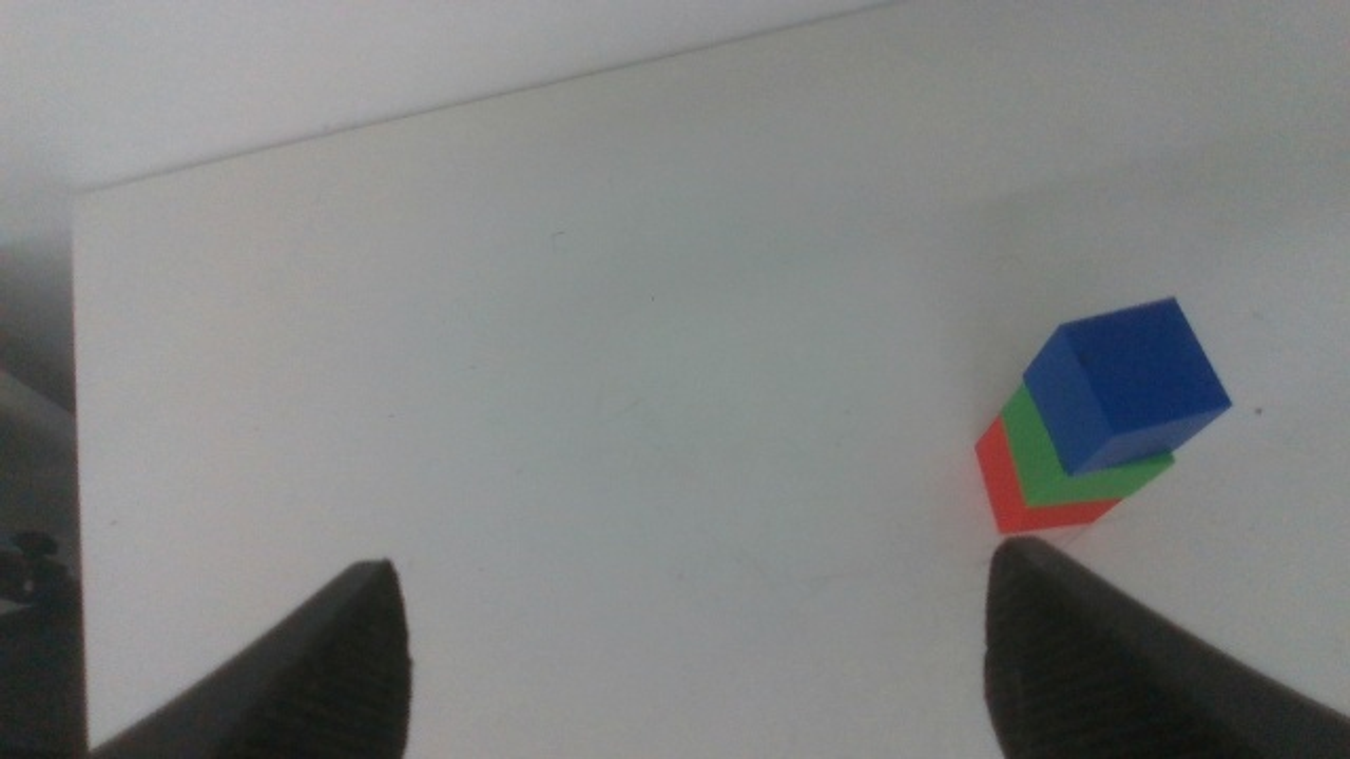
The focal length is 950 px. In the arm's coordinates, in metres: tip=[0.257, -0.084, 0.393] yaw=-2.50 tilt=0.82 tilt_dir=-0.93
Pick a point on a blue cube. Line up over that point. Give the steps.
Blue cube: at (1123, 380)
Spot straight below the gripper: below the picture
Offset right in the picture: about 0.165 m
Offset up in the picture: about 0.134 m
Picture right, in the arm's axes = (cos(yaw), sin(yaw)) = (cos(-2.50), sin(-2.50)) = (-0.801, -0.598)
Picture up, in the arm's axes = (-sin(yaw), cos(yaw)) = (0.598, -0.801)
Move = offset right * picture right + offset up * picture up = 0.165 * (-0.801, -0.598) + 0.134 * (0.598, -0.801) = (-0.052, -0.206) m
Goal = tip + move = (0.257, -0.084) + (-0.052, -0.206) = (0.205, -0.290) m
Distance to move = sqrt((-0.052)^2 + (-0.206)^2) = 0.212 m
Lined up already (within 0.02 m)? 0.212 >= 0.02, so no
